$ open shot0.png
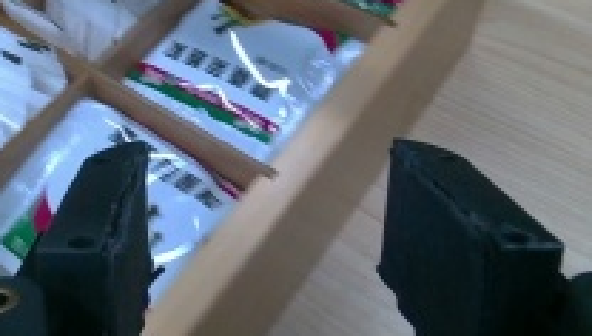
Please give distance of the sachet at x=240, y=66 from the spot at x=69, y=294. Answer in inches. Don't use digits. Six inches.
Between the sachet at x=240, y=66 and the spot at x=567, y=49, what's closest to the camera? The sachet at x=240, y=66.
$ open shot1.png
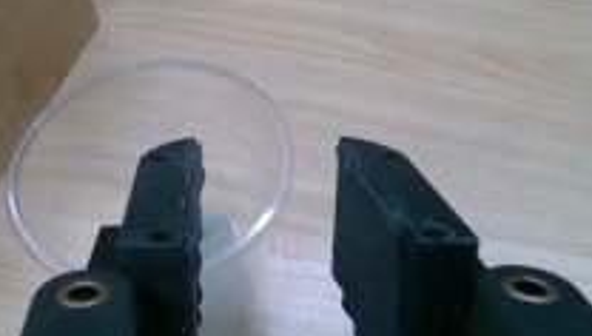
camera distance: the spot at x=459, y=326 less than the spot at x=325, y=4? Yes.
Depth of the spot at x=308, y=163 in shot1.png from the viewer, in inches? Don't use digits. Eleven inches.
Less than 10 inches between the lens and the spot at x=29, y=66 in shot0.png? Yes.
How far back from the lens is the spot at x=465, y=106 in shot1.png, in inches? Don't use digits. Eleven inches.
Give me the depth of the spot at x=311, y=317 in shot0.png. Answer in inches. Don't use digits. Nine inches.
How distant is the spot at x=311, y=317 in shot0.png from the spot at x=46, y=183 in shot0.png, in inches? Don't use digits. Four inches.
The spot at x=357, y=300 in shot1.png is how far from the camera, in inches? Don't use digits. Four inches.
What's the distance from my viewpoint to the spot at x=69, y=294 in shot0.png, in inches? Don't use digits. Three inches.
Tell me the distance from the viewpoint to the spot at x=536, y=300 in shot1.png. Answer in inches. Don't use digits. Three inches.
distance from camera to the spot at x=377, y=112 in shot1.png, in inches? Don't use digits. Eleven inches.
